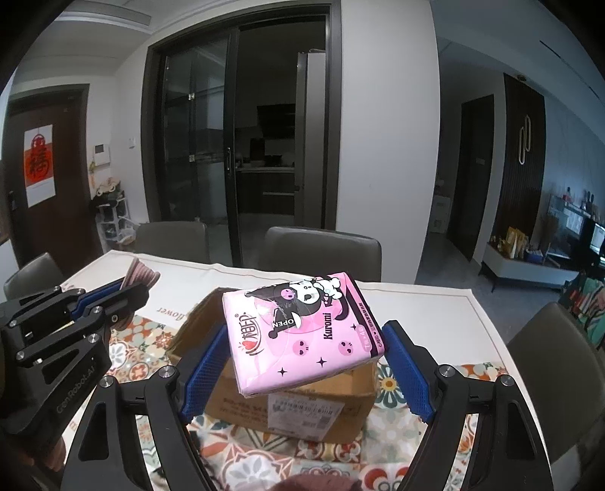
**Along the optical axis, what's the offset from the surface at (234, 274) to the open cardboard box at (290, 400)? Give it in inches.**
-18.0 inches

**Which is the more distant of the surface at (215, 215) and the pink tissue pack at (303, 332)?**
The surface at (215, 215)

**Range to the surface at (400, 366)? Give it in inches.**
3.5 inches

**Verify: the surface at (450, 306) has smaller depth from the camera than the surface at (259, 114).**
Yep

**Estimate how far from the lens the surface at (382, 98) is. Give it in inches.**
39.9 inches

